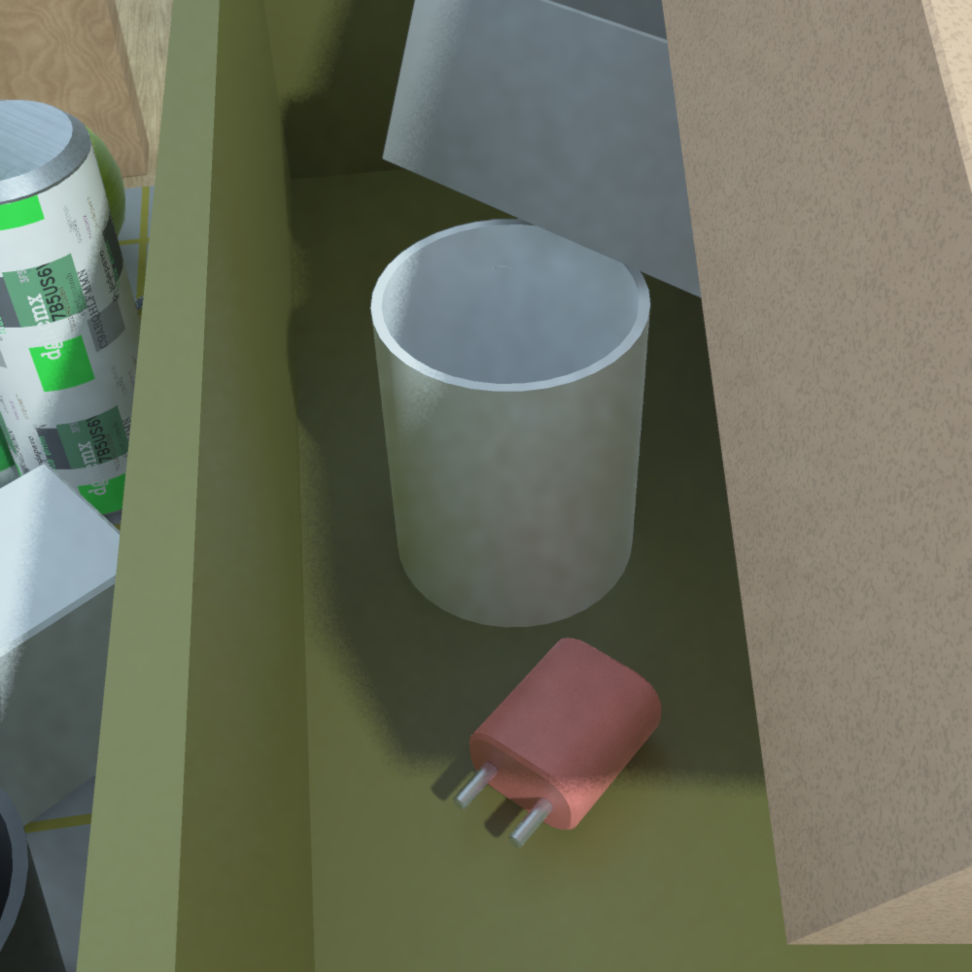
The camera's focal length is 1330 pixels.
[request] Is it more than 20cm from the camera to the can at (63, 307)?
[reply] yes
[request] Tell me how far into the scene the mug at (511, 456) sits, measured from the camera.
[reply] roughly 36.4cm
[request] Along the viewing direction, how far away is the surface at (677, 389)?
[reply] roughly 49.4cm
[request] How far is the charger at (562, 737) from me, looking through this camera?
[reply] roughly 35.9cm
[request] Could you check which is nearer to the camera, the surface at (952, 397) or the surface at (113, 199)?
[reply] the surface at (952, 397)
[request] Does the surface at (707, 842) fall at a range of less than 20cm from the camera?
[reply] no
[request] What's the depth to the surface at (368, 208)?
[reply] roughly 58.2cm
